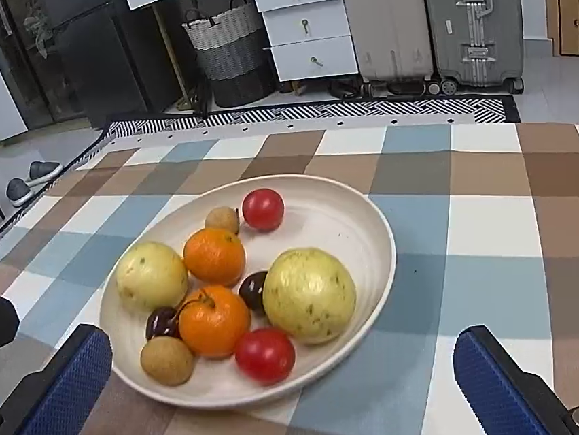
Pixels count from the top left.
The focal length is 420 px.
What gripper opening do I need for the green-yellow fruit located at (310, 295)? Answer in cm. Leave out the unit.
5.4
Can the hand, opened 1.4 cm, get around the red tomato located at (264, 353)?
No
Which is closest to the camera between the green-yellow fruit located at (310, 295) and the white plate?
green-yellow fruit
